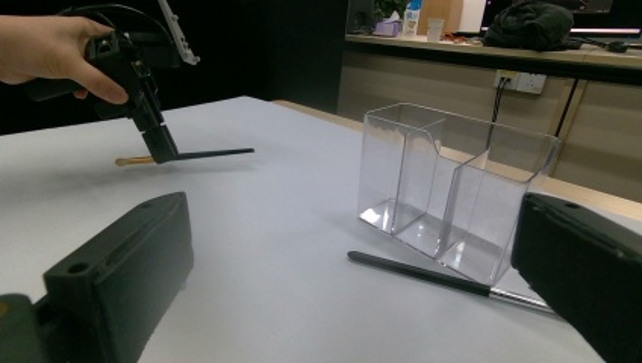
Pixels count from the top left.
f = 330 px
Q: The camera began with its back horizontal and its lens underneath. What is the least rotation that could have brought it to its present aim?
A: 63 degrees
